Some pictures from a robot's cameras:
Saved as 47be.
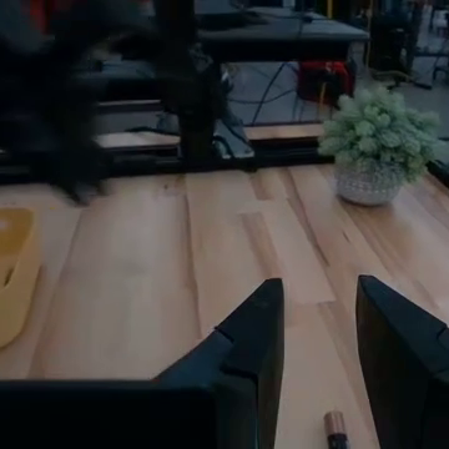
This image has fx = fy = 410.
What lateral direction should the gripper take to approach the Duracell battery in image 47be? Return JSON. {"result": "right"}
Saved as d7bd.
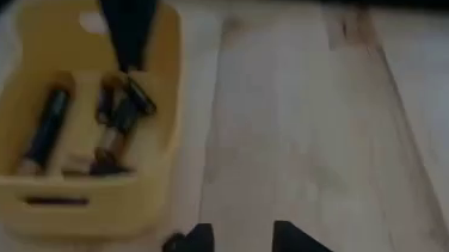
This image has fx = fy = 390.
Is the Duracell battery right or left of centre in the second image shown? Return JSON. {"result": "left"}
